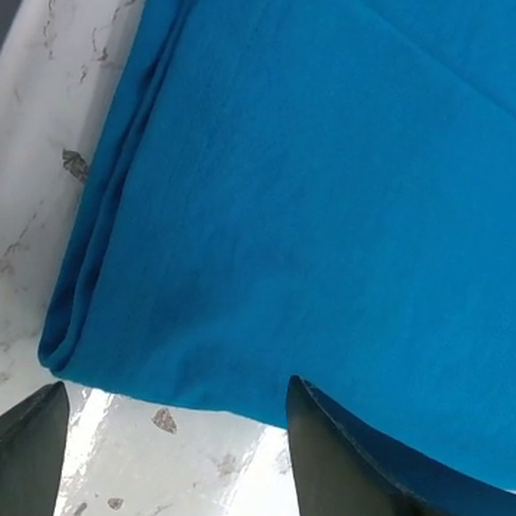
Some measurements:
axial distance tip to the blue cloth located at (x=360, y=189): 71 millimetres
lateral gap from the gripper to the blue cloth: 61 millimetres right
